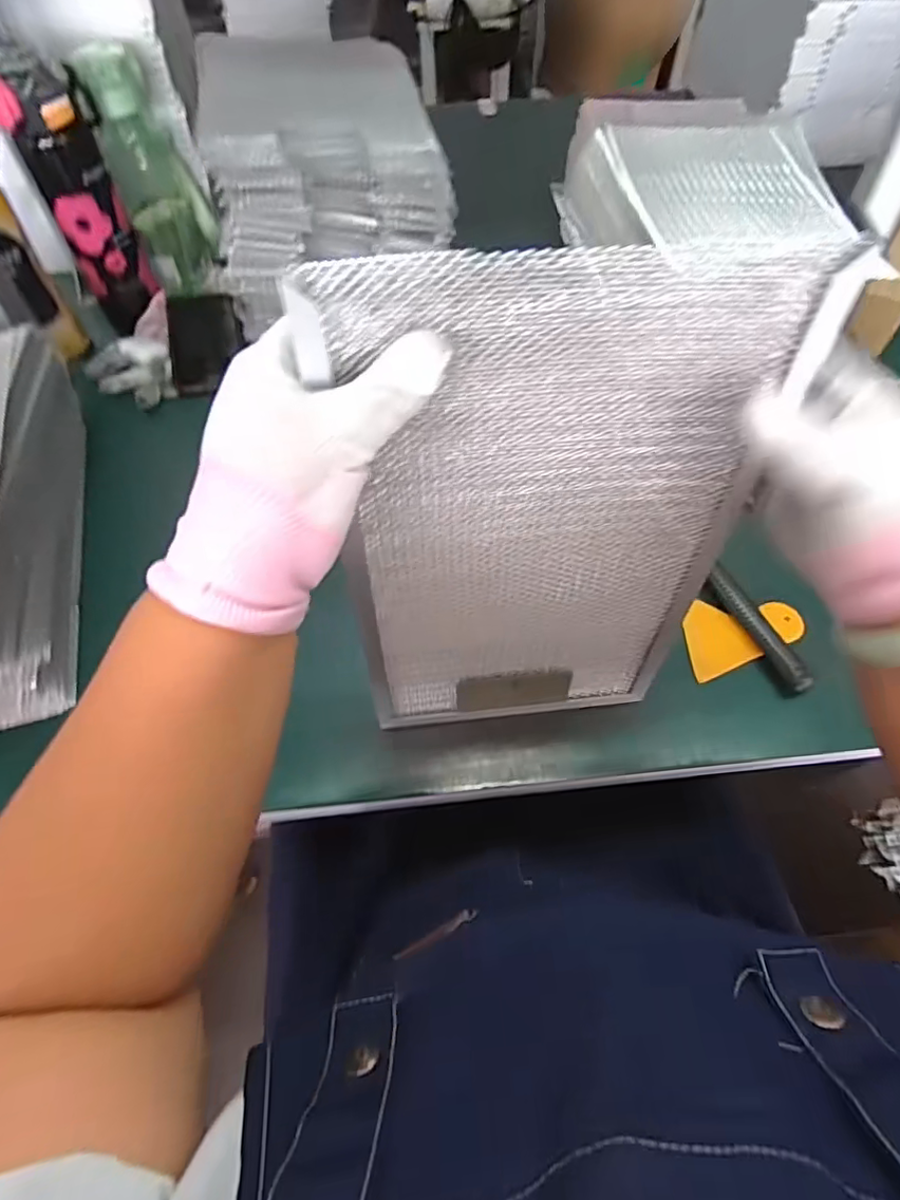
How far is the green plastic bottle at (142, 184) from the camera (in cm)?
68.7
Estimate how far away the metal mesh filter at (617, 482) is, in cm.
33.5
